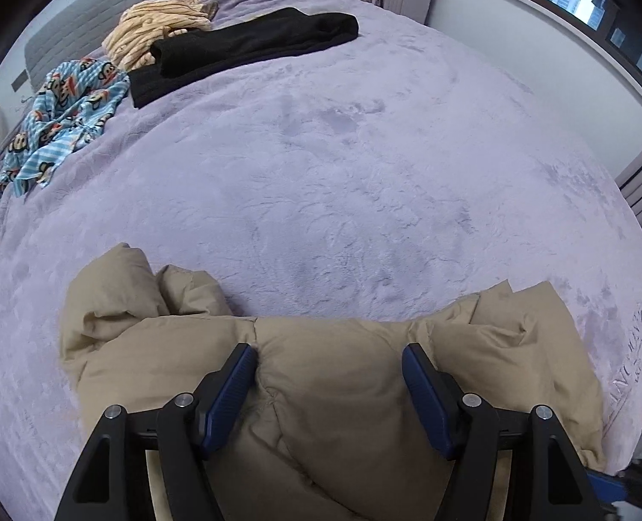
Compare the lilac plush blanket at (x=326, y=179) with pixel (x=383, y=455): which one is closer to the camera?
pixel (x=383, y=455)

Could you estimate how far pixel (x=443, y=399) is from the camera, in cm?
7.2 cm

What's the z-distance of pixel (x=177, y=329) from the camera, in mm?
125 mm

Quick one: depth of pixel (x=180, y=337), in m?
0.121 m

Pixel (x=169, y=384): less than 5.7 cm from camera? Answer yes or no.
no

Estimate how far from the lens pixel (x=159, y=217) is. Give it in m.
0.229 m

